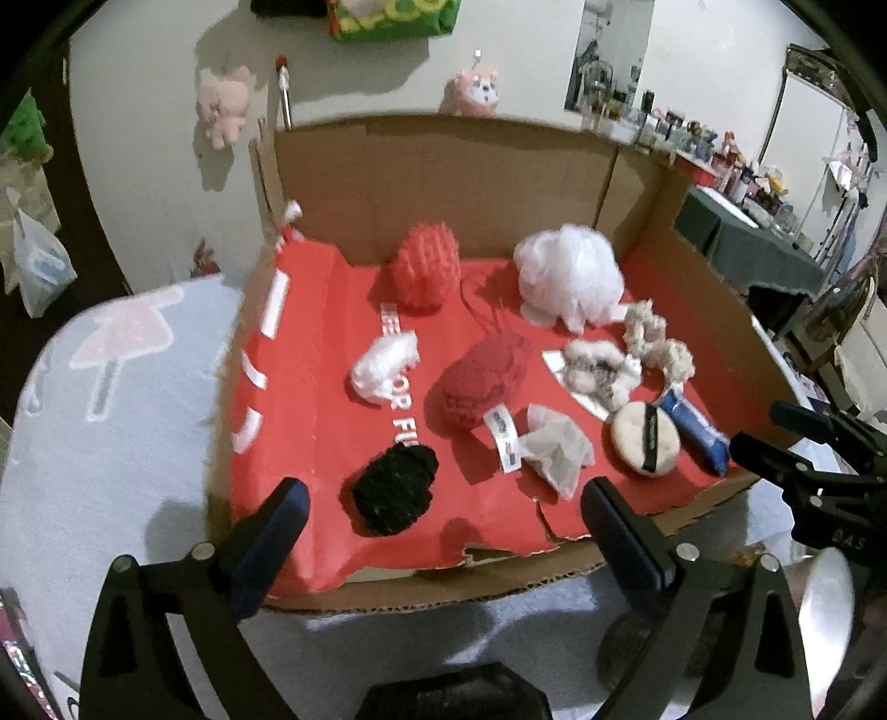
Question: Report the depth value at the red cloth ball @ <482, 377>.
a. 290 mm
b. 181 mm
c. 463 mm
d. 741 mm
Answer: b

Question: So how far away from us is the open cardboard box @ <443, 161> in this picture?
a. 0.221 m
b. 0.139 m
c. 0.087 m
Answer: a

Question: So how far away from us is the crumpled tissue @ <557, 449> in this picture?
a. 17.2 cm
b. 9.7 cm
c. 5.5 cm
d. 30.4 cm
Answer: a

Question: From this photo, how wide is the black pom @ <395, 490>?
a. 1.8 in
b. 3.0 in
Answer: a

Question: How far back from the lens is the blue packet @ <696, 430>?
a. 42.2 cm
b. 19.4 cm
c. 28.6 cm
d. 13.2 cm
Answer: b

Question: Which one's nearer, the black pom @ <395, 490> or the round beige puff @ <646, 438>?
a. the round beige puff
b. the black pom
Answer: b

